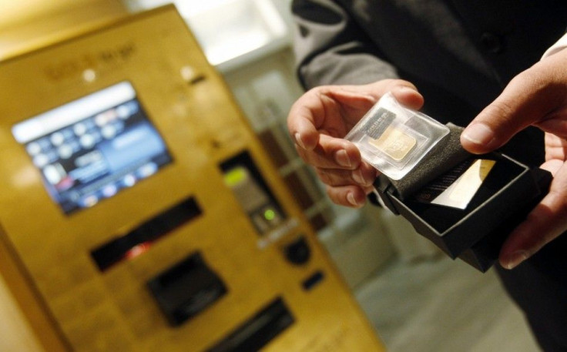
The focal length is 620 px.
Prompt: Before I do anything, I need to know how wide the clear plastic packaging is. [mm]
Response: 61

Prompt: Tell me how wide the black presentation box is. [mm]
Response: 80

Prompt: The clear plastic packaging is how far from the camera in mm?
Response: 432

